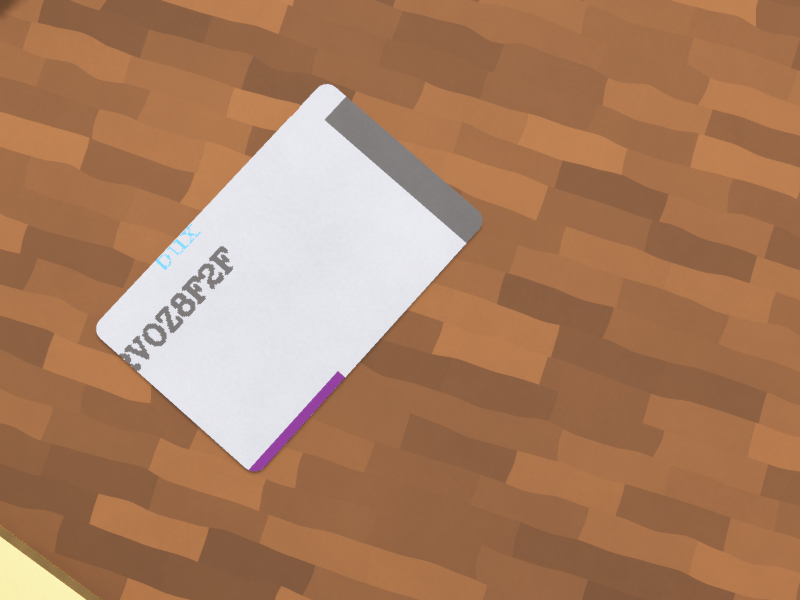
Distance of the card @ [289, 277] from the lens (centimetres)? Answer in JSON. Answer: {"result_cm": 49.5}
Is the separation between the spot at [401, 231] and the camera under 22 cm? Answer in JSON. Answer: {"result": false}
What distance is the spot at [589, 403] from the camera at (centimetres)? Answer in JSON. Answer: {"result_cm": 49.4}
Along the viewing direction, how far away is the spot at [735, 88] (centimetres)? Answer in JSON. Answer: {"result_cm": 51.2}
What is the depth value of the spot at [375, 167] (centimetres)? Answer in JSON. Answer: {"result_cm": 50.2}
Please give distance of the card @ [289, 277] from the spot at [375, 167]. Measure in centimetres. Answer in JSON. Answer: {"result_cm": 3.5}
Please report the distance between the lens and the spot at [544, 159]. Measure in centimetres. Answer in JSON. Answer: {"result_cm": 50.5}
